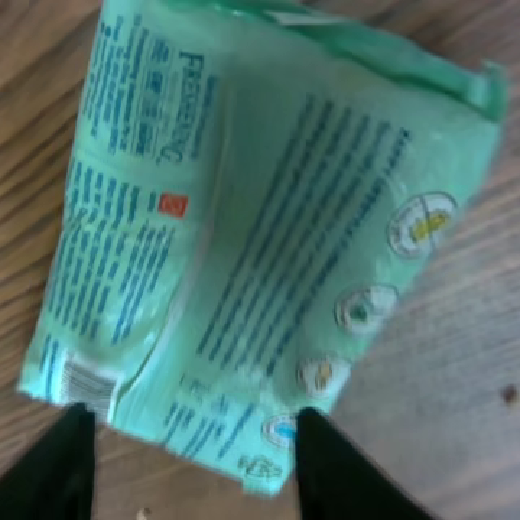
Question: You're trying to reach the snack pouch. Move left or right?
Answer: right

Question: how far forward must the claw go to be level with the snack pouch
Use cm.
Answer: 1.5cm

